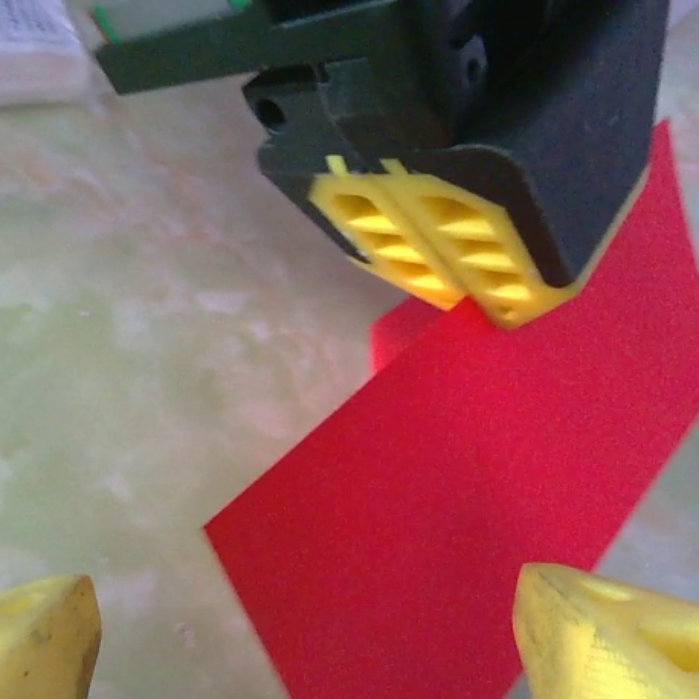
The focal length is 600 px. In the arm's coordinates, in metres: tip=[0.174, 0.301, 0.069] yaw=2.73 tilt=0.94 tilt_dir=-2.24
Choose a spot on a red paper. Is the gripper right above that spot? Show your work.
Red paper: pixel (499, 450)
Going straight down, the gripper lands at: (277, 609)
Offset right in the picture ≈ 0.054 m
Offset up in the picture ≈ 0.033 m
Picture right, in the arm's axes = (cos(yaw), sin(yaw)) = (cos(2.73), sin(2.73)) = (-0.916, 0.400)
Picture up, in the arm's axes = (-sin(yaw), cos(yaw)) = (-0.400, -0.916)
Move = offset right × picture right + offset up × picture up = 0.054 × (-0.916, 0.400) + 0.033 × (-0.400, -0.916) = (-0.063, -0.009) m
Target = tip + move = (0.174, 0.301) + (-0.063, -0.009) = (0.111, 0.292) m
Length of the move = √((-0.063)² + (-0.009)²) = 0.064 m
Lined up (within 0.02 m)? 0.064 ≥ 0.02, so no
